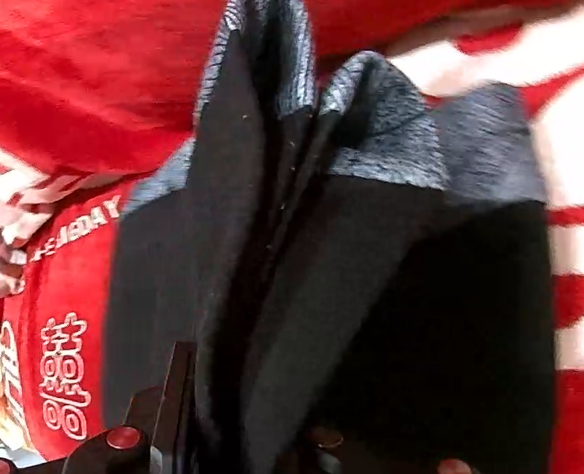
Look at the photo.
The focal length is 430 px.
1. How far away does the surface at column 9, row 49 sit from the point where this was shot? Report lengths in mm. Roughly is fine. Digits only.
238
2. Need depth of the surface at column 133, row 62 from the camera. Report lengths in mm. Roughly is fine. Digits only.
243
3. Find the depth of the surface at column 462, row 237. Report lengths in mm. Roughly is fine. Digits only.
162
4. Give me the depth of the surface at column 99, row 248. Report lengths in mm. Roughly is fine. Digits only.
486
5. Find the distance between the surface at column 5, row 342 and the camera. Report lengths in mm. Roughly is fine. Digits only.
780
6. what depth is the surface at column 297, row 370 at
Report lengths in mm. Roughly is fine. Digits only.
85
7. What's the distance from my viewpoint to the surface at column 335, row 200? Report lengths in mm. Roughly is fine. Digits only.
95
